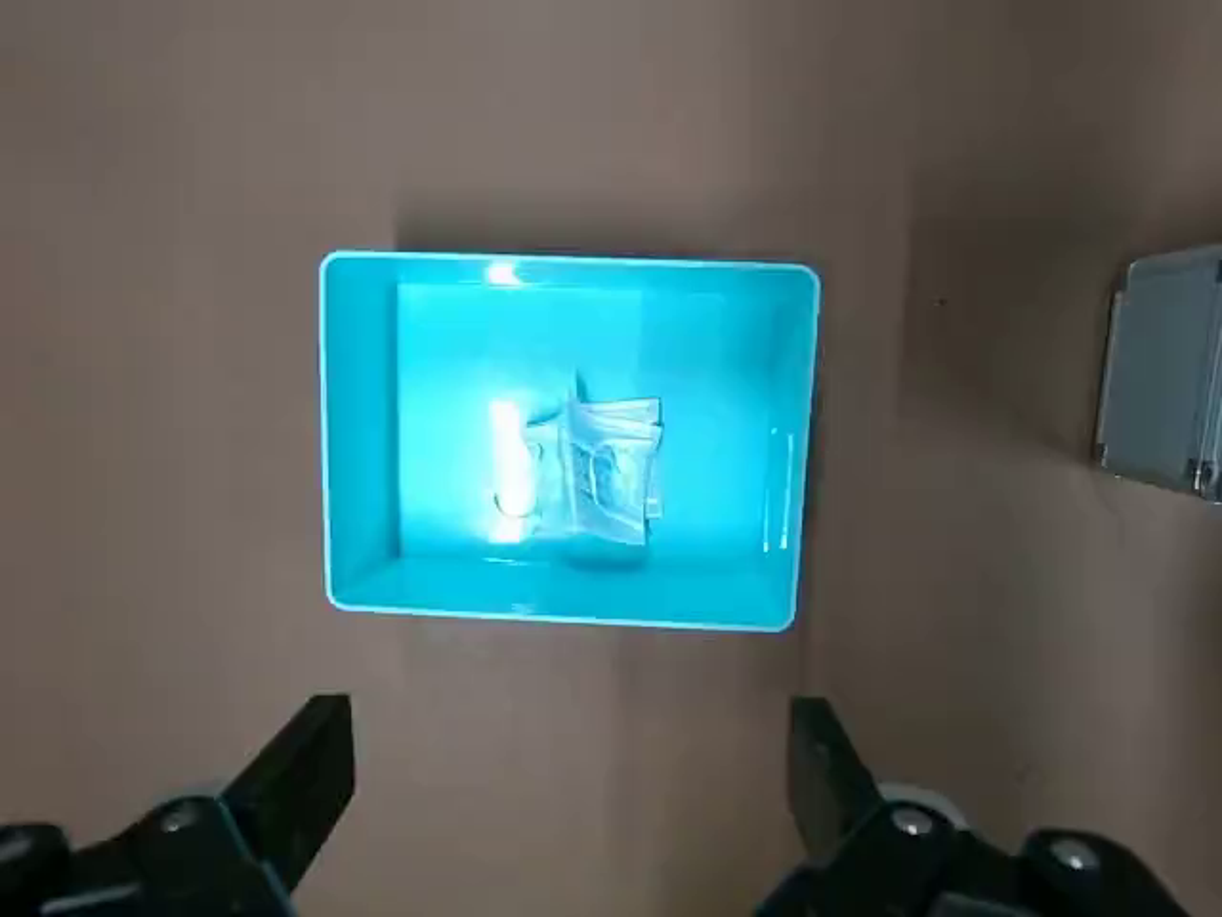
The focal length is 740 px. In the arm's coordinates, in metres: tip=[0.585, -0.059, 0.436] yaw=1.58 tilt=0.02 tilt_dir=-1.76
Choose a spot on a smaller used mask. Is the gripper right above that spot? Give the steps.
Smaller used mask: at (608, 470)
Where the gripper would land: (625, 467)
Gap right in the picture ≈ -0.014 m
Gap up in the picture ≈ -0.002 m
Picture right, in the arm's axes = (cos(yaw), sin(yaw)) = (cos(1.58), sin(1.58)) = (-0.009, 1.000)
Picture up, in the arm's axes = (-sin(yaw), cos(yaw)) = (-1.000, -0.009)
Move = gap right × picture right + gap up × picture up = -0.014 × (-0.009, 1.000) + (-0.002) × (-1.000, -0.009) = (0.002, -0.014) m
Goal = tip + move = (0.585, -0.059) + (0.002, -0.014) = (0.587, -0.073) m
Distance to move = √(0.002² + (-0.014)²) = 0.014 m
Lined up (within 0.02 m)? 0.014 < 0.02, so yes
